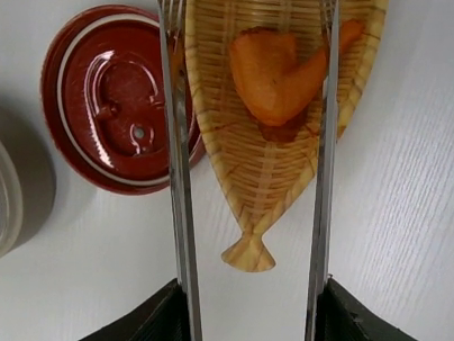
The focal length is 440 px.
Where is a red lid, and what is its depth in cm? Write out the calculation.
Pixel: (101, 82)
Edges: (96, 7), (110, 189)
Span in pixels = √((110 - 96)² + (189 - 7)²) = 183 px
True span ≈ 11.4 cm
Distance from the camera = focal length × true span / span in pixels = 440 × 11.4 / 183 = 27.4 cm
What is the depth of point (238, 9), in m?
0.253
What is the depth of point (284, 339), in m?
0.330
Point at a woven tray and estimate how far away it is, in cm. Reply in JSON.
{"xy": [264, 176], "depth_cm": 26.5}
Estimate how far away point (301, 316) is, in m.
0.320
